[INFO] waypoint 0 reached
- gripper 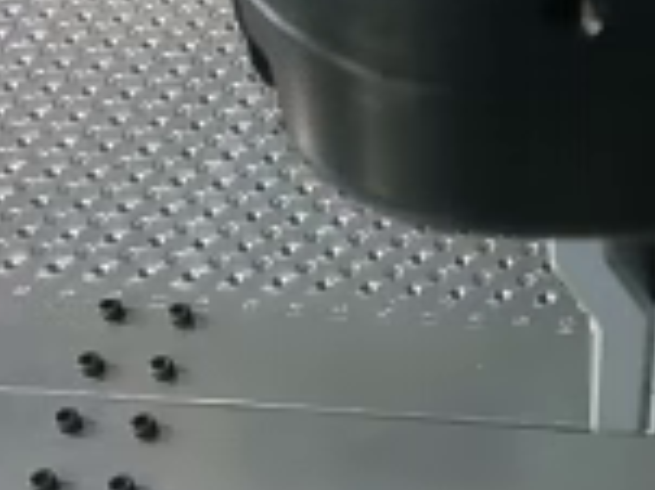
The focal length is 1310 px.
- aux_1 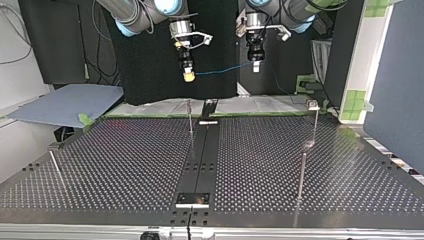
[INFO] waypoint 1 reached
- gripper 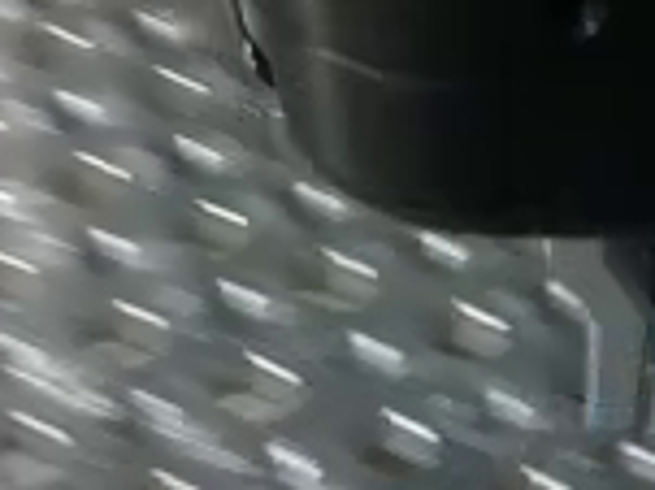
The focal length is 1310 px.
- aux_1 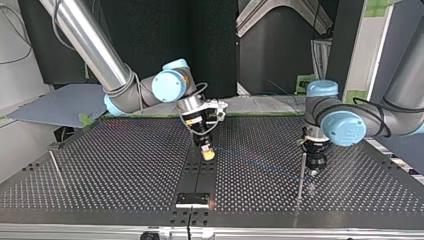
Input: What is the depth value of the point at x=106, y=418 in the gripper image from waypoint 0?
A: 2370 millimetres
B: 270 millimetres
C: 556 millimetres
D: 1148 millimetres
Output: C
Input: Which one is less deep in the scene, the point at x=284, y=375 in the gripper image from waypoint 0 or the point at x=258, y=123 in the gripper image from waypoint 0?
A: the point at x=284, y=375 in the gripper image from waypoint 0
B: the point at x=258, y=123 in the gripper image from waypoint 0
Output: A
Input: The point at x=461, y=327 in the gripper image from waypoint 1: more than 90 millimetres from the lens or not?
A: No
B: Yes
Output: B
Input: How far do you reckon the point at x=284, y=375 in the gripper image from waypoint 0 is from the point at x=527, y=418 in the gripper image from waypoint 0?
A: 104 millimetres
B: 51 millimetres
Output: A
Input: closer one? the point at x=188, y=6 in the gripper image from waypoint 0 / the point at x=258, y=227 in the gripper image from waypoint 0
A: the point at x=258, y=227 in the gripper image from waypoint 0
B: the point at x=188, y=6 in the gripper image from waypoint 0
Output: A
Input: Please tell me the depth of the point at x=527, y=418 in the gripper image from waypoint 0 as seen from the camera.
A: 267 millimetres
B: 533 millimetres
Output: B
